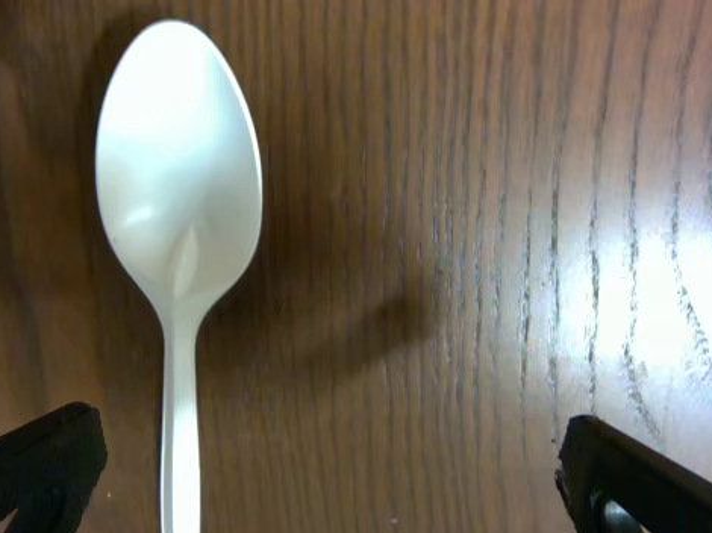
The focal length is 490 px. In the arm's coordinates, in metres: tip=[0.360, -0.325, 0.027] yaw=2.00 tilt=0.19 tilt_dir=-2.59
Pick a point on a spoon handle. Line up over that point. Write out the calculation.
Spoon handle: at (179, 409)
Spot straight below the gripper: (332, 369)
Error right in the picture ≈ -0.042 m
Error up in the picture ≈ -0.014 m
Picture right, in the arm's axes = (cos(yaw), sin(yaw)) = (cos(2.00), sin(2.00)) = (-0.416, 0.909)
Picture up, in the arm's axes = (-sin(yaw), cos(yaw)) = (-0.909, -0.416)
Move = error right · picture right + error up · picture up = -0.042 · (-0.416, 0.909) + (-0.014) · (-0.909, -0.416) = (0.030, -0.032) m
Target = tip + move = (0.360, -0.325) + (0.030, -0.032) = (0.390, -0.357) m
Distance to move = √(0.030² + (-0.032)²) = 0.044 m
Lined up before moving (within 0.02 m)? 0.044 ≥ 0.02, so no
